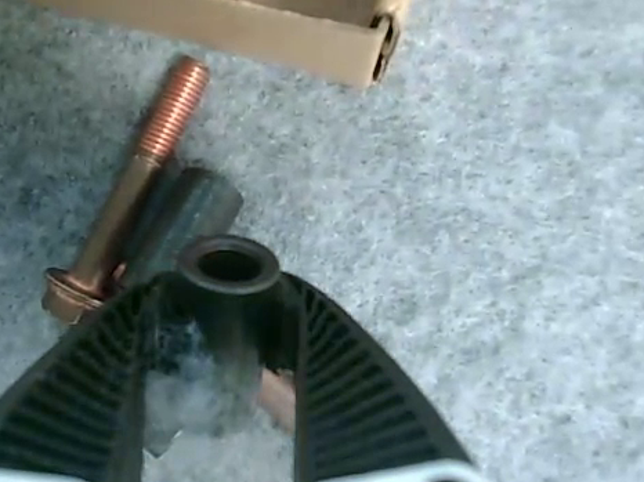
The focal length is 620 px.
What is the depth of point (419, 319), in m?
0.158
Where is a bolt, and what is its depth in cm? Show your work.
Location: (79, 289)
Opposite edges: (58, 316), (207, 74)
Size in pixels = √((207 - 58)² + (316 - 74)²) = 284 px
Real size ≈ 7.3 cm
Depth = focal length × real size / size in pixels = 620 × 7.3 / 284 = 15.9 cm
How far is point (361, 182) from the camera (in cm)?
16.2
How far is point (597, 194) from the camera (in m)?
0.156
